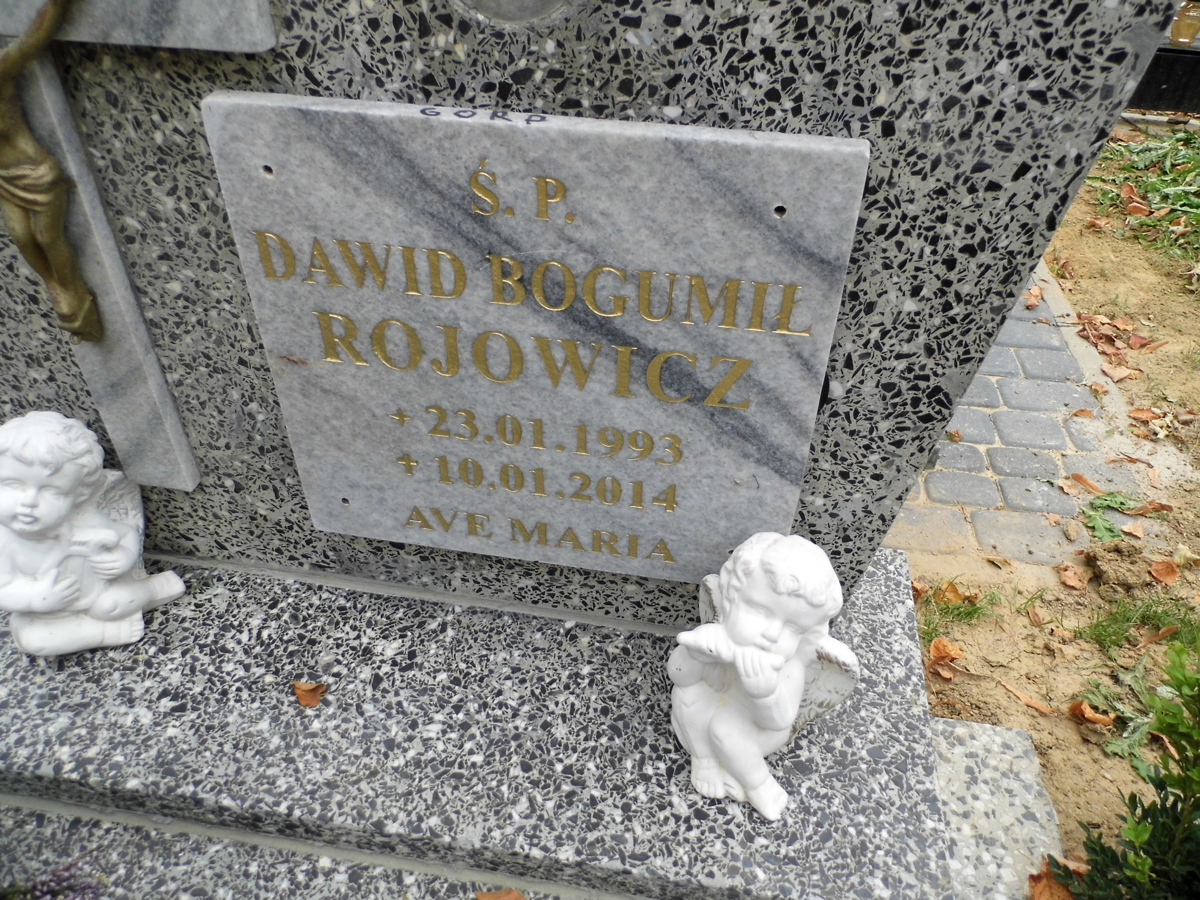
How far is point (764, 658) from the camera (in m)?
0.624
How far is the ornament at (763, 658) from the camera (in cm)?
69.1
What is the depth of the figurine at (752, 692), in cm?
69.1
